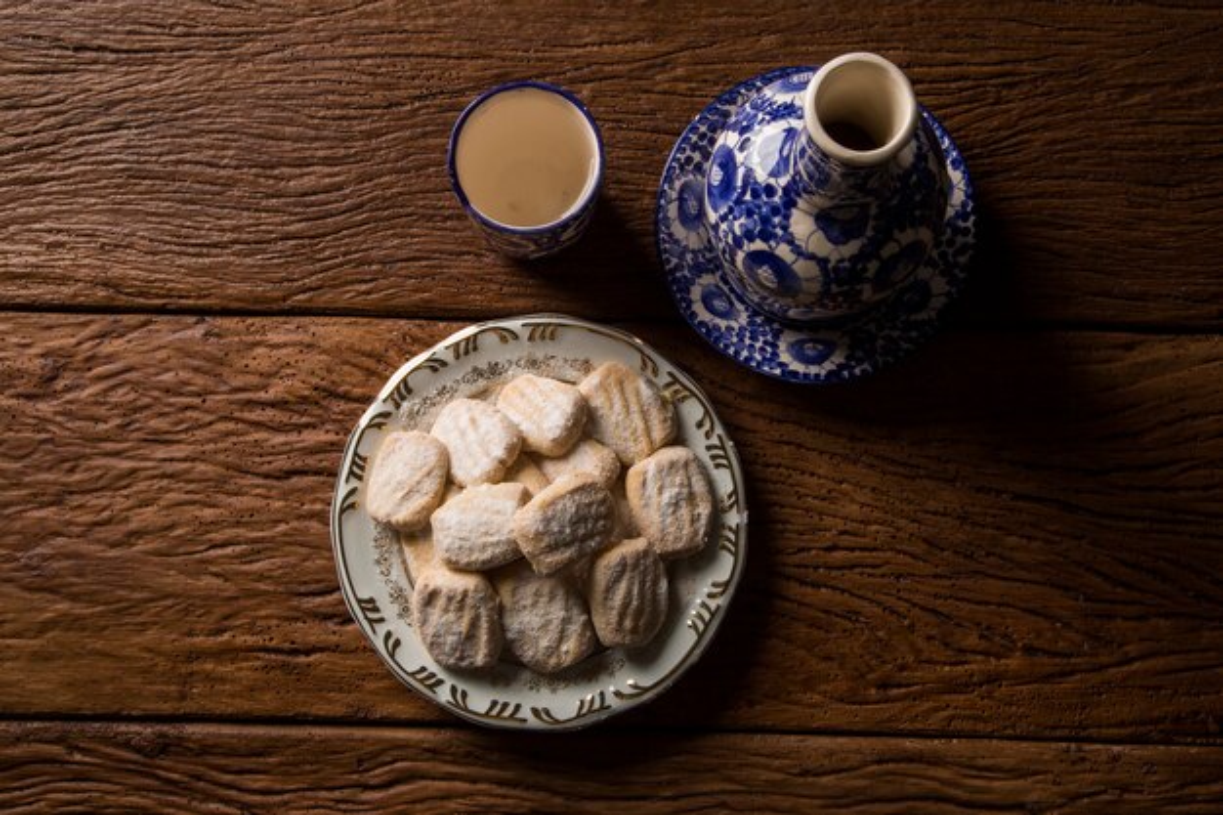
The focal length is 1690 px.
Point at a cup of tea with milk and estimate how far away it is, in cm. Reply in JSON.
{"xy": [526, 167], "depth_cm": 76.9}
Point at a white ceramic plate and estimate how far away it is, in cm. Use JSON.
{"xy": [391, 577], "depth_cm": 76.0}
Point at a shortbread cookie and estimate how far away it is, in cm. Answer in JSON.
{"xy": [671, 501], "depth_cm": 75.0}
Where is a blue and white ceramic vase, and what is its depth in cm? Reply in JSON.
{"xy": [825, 190], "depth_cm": 66.3}
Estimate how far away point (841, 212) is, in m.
0.670
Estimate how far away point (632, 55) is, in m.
0.798
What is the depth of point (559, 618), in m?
0.746
